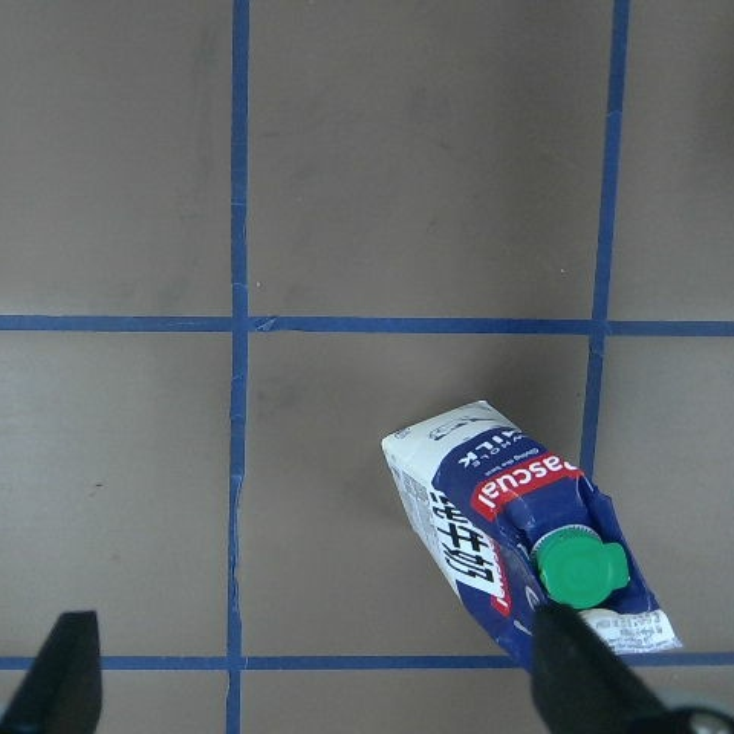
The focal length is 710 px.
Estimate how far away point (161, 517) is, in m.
0.482
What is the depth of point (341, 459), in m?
0.479
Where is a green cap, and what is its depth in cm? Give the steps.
Position in the image: (583, 569)
Edge pixels: (543, 583), (620, 545)
Size in pixels = √((620 − 543)² + (583 − 545)²) = 86 px
Actual size ≈ 3.5 cm
Depth = focal length × actual size ÷ size in pixels = 710 × 3.5 ÷ 86 = 28.9 cm
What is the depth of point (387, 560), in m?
0.491
